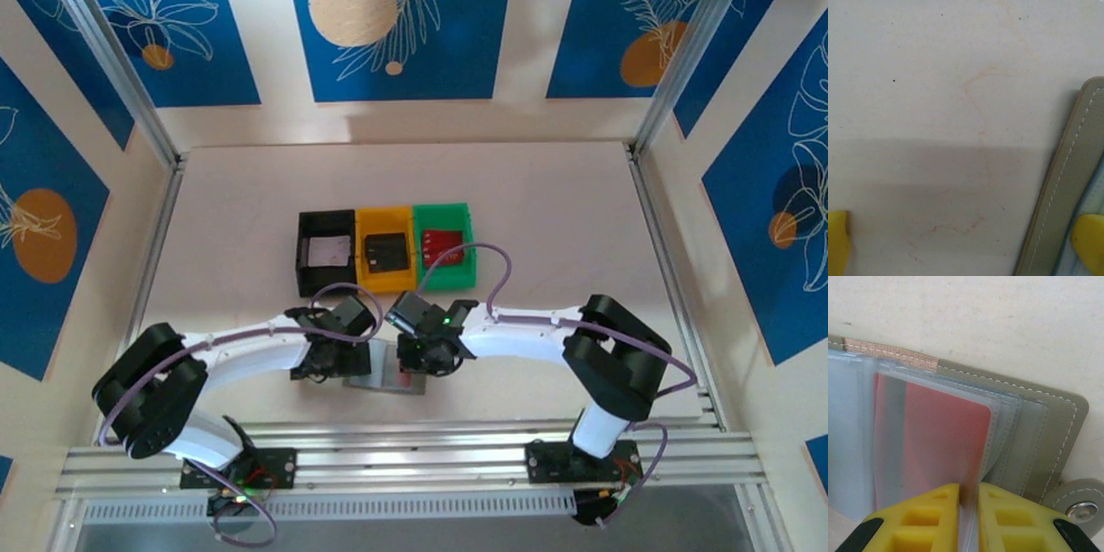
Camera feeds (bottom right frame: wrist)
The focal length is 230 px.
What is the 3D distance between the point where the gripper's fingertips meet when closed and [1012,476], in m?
0.02

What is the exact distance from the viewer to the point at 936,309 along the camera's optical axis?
0.09 meters

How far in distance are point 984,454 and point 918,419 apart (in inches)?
1.26

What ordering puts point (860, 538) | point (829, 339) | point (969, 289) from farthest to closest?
1. point (829, 339)
2. point (969, 289)
3. point (860, 538)

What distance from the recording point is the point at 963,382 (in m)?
0.09

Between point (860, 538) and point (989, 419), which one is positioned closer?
point (860, 538)

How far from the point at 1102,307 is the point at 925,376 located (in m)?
0.07

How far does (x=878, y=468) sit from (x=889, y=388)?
0.143 ft

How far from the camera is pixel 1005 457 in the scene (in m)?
0.09

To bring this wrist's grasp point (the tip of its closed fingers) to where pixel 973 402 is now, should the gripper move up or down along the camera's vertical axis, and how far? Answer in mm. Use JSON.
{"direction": "up", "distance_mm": 38}

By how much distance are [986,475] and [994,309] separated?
67 millimetres

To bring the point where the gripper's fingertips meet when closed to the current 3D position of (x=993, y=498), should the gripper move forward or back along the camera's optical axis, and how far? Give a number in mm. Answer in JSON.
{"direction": "back", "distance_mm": 18}

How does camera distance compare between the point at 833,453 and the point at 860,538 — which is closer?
the point at 860,538

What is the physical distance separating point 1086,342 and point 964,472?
69 mm

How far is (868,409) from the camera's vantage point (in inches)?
4.16

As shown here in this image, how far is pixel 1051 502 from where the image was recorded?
3.68 inches

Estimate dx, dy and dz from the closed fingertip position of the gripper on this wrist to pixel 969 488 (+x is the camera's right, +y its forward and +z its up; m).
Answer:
(0.000, 0.008, 0.000)

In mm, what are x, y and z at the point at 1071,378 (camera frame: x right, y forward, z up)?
(38, 81, 13)

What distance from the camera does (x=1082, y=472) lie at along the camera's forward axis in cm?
8.9

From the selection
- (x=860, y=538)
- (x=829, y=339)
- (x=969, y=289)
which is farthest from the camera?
(x=829, y=339)

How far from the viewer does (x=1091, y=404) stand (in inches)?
3.22

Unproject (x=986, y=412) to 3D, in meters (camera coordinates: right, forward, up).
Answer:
(0.008, 0.089, 0.001)

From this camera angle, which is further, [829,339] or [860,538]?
[829,339]

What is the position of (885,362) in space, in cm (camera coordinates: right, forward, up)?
(-3.5, 9.7, 2.2)

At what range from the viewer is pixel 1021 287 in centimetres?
7.8

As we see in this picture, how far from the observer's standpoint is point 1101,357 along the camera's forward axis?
0.08 meters

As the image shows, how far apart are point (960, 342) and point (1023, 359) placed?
2.6 cm
